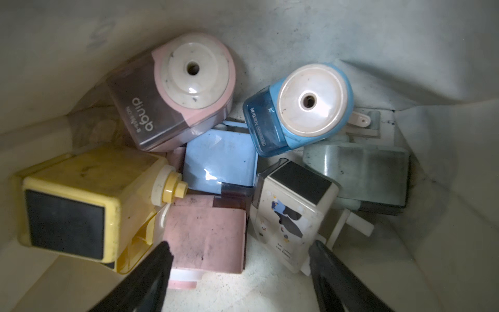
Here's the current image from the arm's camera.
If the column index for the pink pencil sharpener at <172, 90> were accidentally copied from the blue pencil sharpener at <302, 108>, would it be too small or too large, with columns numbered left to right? too large
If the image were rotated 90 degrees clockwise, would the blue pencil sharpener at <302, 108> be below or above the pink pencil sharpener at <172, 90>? below
